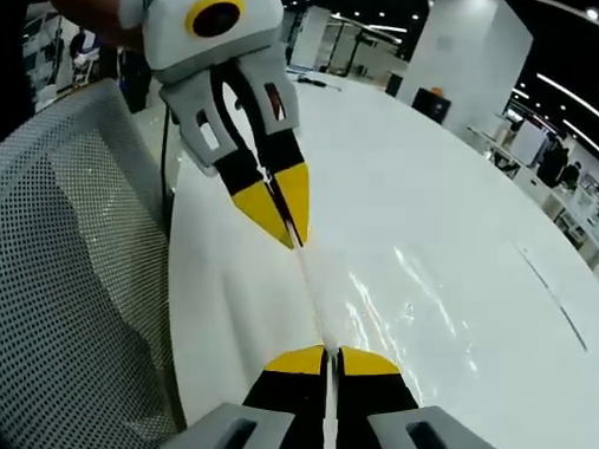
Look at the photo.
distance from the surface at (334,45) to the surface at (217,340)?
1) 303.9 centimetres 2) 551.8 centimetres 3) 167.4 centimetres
2
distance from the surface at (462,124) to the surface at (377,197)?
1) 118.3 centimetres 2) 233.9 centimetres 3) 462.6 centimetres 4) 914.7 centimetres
2
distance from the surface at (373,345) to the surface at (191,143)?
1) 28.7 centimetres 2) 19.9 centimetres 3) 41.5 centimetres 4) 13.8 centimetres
2
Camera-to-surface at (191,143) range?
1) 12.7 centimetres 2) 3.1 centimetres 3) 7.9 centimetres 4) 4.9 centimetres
1
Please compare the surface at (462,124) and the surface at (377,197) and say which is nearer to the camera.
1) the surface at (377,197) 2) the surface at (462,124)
1
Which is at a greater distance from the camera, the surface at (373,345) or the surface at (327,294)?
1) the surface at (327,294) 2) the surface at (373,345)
1
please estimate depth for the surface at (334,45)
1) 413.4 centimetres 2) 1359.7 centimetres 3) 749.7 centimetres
1
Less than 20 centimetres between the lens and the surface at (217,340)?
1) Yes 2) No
1
